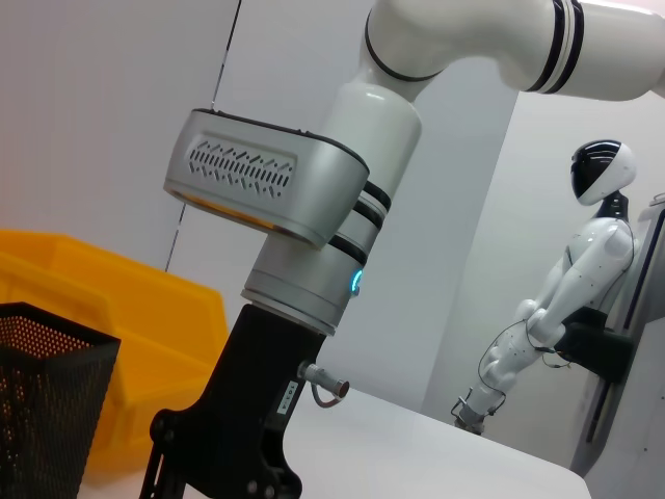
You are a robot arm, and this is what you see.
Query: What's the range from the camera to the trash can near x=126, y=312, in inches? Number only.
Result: 22.2
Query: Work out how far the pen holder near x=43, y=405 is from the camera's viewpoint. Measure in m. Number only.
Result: 0.316
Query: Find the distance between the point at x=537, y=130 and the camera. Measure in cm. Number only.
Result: 244.7
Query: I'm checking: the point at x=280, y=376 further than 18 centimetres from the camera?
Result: Yes
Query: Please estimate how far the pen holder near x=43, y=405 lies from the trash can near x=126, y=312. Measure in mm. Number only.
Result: 253
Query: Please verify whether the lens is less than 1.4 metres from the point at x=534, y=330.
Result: No
